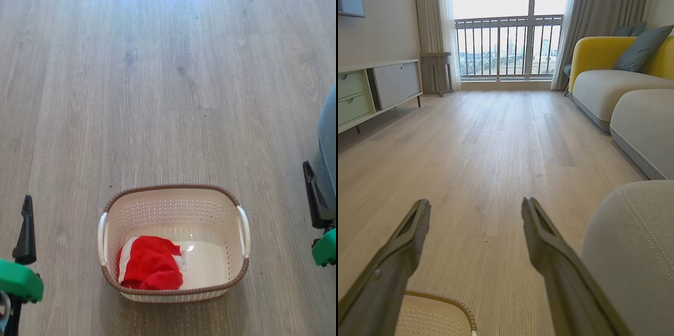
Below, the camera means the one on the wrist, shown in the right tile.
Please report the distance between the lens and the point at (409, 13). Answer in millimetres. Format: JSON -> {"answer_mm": 2981}
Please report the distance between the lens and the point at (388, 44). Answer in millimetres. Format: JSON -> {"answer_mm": 2485}
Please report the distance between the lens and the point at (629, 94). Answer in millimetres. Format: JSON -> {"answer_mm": 1441}
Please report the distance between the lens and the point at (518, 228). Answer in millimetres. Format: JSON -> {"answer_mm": 883}
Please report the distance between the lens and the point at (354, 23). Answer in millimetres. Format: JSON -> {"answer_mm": 1930}
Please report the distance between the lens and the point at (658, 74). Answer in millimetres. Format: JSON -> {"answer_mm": 2115}
